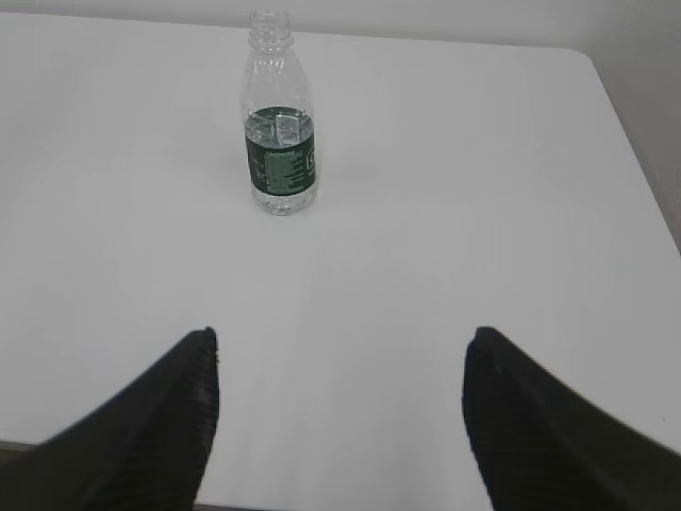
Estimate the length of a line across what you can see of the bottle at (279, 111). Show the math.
True span ≈ 5.5 cm
Edges: (243, 116), (311, 108)
Span in pixels = sqrt((311 - 243)^2 + (116 - 108)^2) = 68 px
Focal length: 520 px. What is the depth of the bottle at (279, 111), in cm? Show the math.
Depth = focal length * true span / span in pixels = 520 * 5.5 / 68 = 42.1 cm
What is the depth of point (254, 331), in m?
0.387
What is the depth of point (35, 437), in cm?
33.0
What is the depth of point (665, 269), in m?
0.440
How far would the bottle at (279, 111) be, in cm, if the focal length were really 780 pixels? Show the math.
Depth = focal length * true span / span in pixels = 780 * 5.5 / 68 = 63.1 cm
